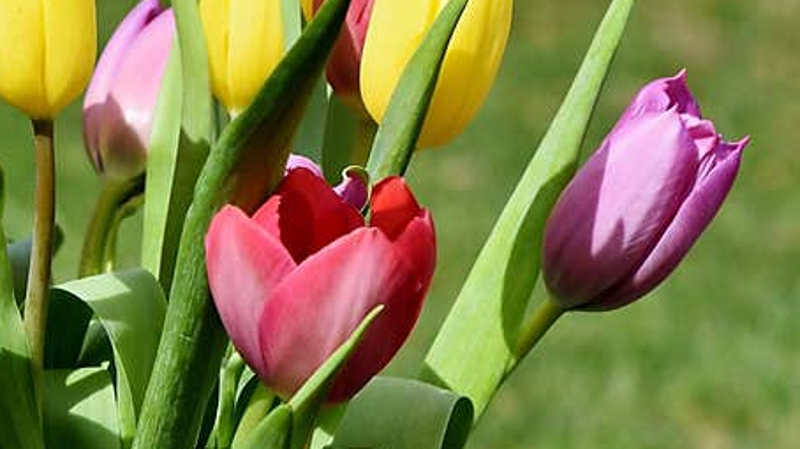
(1) what depth is the spot at pixel 321,261 at
Solution: 72 cm
(2) For this image, determine the depth of the green leaf located at 200,323.
Solution: 74 cm
(3) Depth of the green stem located at 37,367 from the viewer?
Solution: 81 cm
(4) Camera distance of the spot at pixel 150,41?
Solution: 88 cm
(5) From the camera, how far is the pink tulip located at 638,201?
Solution: 78 cm
(6) Judging from the image, how far is the green stem located at 37,367 from the pink tulip located at 638,201?
Solution: 15 cm
